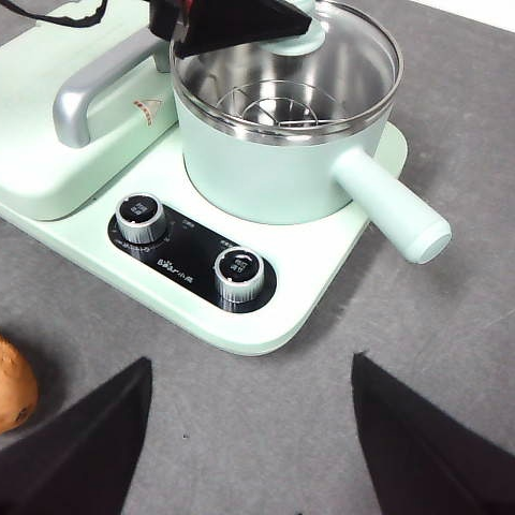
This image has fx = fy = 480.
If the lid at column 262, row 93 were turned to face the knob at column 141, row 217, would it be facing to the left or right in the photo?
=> Left.
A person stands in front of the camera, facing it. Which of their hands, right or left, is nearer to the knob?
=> Right.
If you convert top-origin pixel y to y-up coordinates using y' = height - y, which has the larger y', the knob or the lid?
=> The lid.
